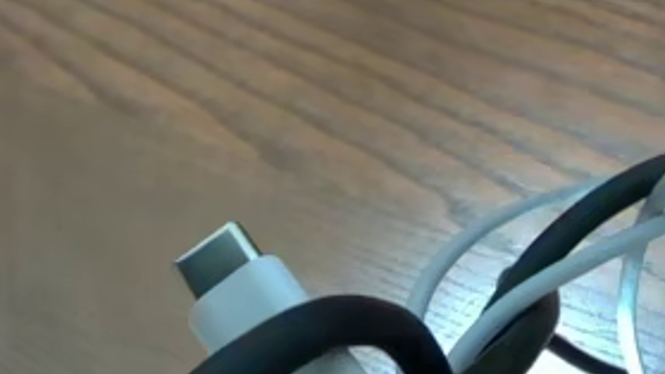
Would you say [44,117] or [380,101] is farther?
[44,117]

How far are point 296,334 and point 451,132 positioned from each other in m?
0.200

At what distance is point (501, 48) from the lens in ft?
0.843

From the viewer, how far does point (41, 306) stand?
388 millimetres

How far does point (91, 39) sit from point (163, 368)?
0.147m

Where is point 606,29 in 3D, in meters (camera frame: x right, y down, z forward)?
(0.088, -0.050, 0.238)

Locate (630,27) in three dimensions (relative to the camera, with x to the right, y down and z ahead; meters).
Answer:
(0.094, -0.050, 0.235)

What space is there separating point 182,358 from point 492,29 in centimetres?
19.6

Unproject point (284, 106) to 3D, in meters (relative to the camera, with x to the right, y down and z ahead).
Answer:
(-0.017, -0.031, 0.304)

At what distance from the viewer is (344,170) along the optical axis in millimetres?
294

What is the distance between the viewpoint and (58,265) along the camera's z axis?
379 mm

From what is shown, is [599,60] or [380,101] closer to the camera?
[599,60]

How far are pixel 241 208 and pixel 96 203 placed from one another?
80 millimetres

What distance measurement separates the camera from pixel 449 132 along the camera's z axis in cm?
27.0

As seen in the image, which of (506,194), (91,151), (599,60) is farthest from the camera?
(91,151)

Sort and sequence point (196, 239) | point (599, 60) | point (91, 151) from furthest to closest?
point (91, 151)
point (196, 239)
point (599, 60)

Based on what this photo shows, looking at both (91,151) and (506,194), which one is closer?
(506,194)

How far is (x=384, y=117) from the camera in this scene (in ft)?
0.926

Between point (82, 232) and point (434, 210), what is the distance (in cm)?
17.6

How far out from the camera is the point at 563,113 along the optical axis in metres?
0.249

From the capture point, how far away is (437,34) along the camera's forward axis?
0.268m

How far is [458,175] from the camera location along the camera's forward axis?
270 millimetres

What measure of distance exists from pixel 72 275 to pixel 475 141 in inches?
8.22
